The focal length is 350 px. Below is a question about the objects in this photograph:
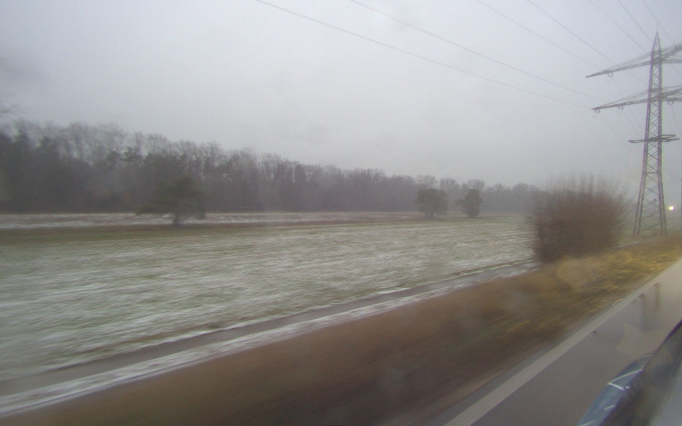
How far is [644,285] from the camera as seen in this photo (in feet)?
23.3

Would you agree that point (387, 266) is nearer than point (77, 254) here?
Yes

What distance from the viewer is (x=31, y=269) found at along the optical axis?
22625 mm

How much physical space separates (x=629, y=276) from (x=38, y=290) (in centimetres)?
2389

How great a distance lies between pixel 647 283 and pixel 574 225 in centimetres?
780

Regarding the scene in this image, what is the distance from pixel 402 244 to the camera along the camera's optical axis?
40.0 metres

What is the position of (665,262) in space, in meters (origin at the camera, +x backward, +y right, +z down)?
(-10.48, 9.78, 1.54)

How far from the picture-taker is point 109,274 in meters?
21.8

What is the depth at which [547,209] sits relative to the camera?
49.5 feet

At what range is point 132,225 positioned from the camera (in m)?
53.0

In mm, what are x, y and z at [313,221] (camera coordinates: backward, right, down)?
(-72535, -4679, 2500)

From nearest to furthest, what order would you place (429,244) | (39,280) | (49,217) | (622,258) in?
1. (622,258)
2. (39,280)
3. (429,244)
4. (49,217)

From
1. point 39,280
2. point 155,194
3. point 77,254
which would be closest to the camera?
point 39,280

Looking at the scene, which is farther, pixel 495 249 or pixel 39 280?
pixel 495 249

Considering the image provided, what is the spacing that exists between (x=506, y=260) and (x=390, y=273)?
1233 cm

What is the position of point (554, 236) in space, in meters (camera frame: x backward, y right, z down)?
(-14.78, 9.13, 1.10)

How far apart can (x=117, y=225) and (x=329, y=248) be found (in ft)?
119

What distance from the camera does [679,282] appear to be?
728 centimetres

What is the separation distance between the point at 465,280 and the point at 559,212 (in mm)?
7349

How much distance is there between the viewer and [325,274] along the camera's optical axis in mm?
22235

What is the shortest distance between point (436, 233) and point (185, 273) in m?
41.6

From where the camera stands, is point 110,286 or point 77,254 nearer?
point 110,286

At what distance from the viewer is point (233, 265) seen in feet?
83.1
